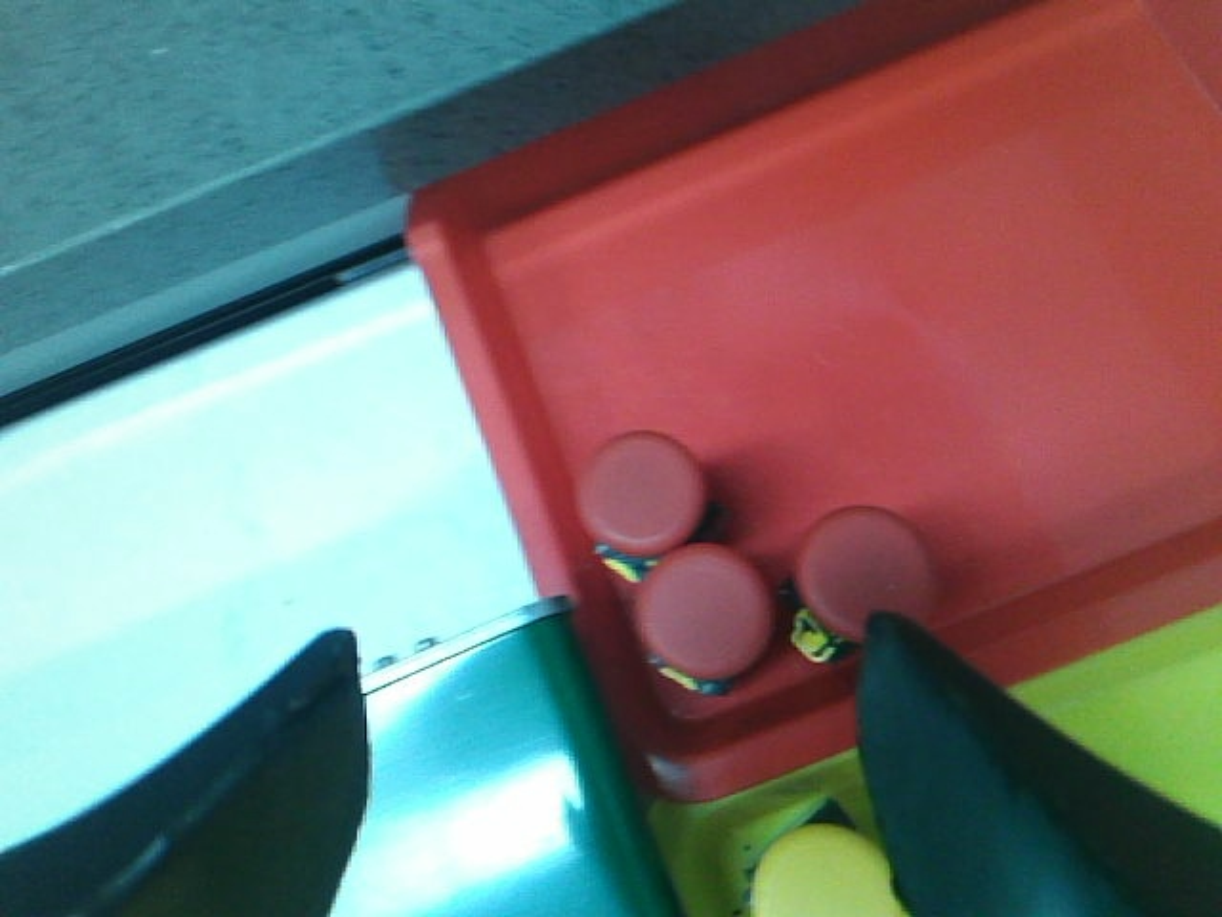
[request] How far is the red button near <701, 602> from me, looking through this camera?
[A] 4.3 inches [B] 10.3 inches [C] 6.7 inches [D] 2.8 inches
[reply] [B] 10.3 inches
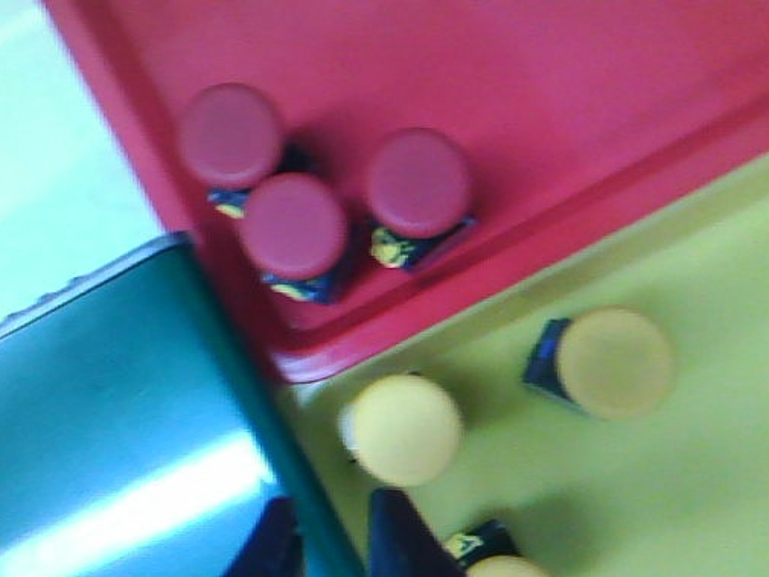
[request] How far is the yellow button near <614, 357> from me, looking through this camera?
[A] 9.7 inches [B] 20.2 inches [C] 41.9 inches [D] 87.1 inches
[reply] [A] 9.7 inches
